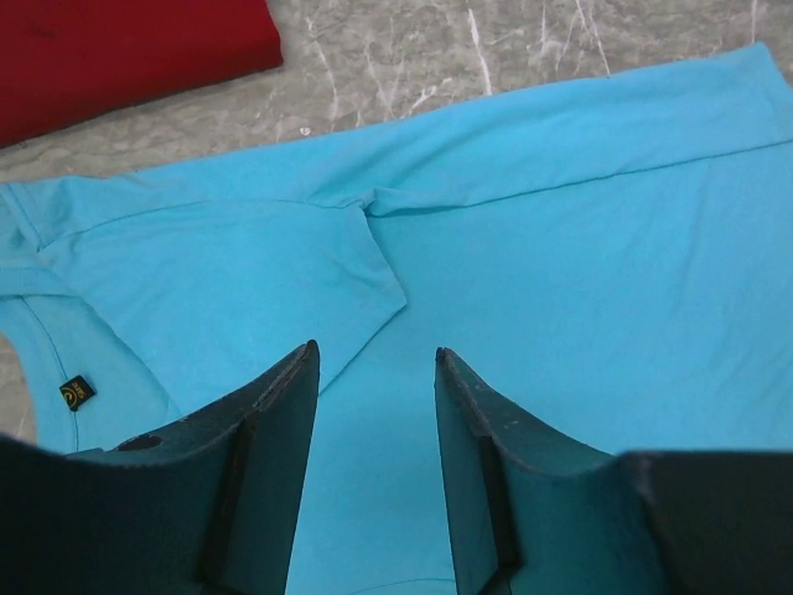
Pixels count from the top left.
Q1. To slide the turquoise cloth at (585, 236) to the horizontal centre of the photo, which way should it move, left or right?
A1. left

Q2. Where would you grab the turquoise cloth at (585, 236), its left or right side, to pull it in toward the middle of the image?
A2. left

